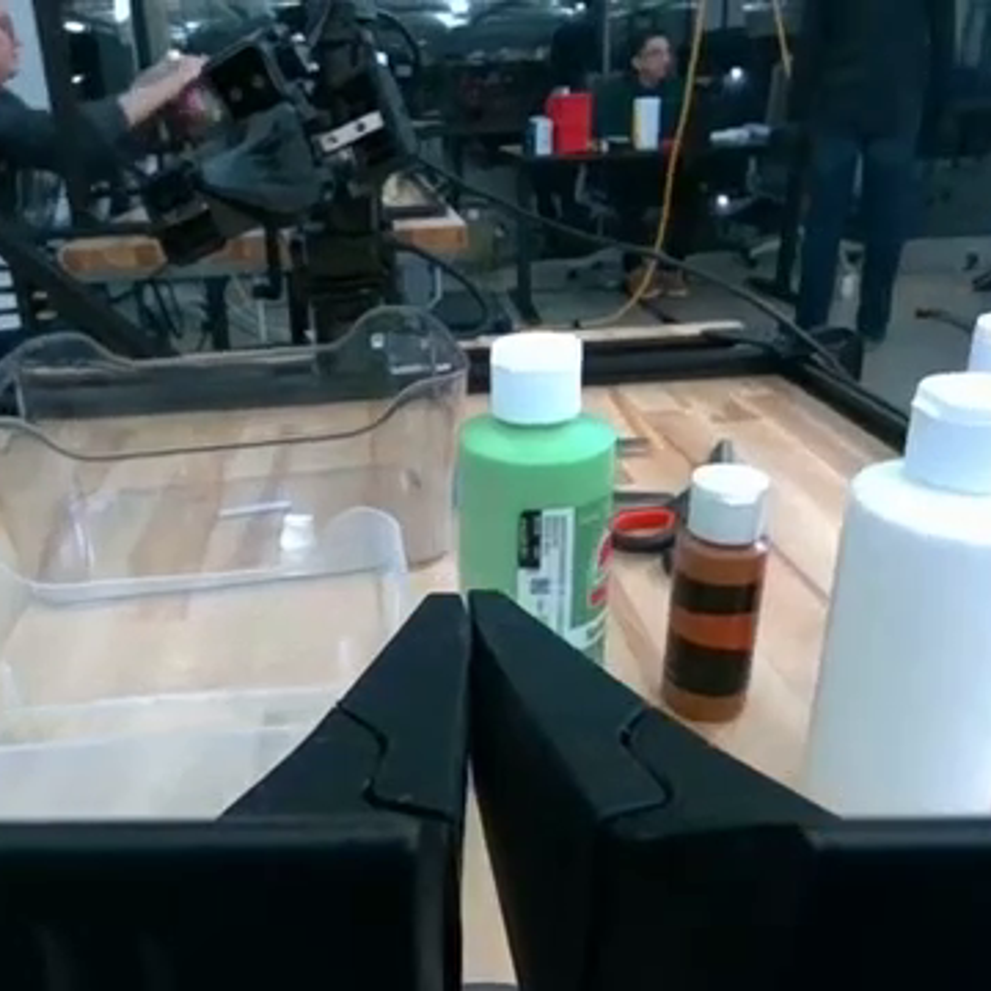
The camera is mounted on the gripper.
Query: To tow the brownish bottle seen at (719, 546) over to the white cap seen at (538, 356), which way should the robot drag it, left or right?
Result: Left
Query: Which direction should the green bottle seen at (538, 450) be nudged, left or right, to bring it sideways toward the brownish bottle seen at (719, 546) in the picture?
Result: Right
